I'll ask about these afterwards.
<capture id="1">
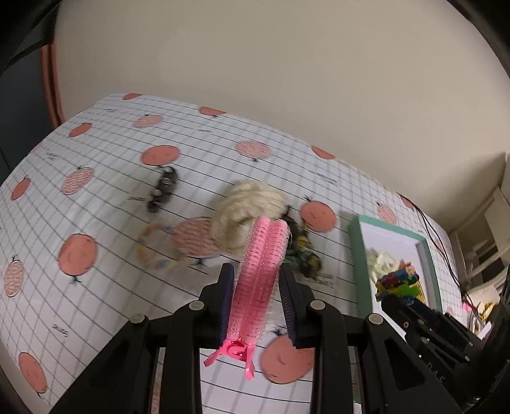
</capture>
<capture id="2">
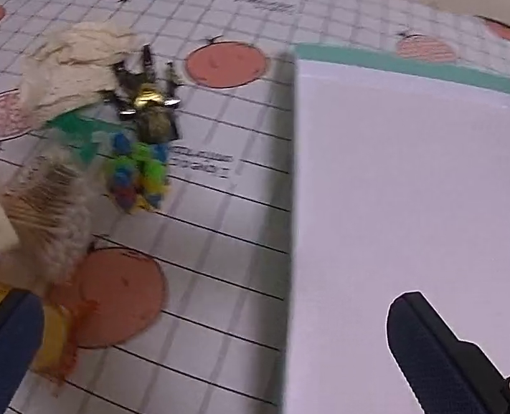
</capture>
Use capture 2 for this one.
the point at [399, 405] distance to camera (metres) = 0.214
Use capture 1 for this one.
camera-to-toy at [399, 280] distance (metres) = 0.139
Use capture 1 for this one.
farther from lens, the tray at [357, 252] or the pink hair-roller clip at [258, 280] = tray
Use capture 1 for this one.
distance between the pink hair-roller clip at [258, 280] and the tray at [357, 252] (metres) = 0.219
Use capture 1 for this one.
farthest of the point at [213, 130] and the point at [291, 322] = point at [213, 130]
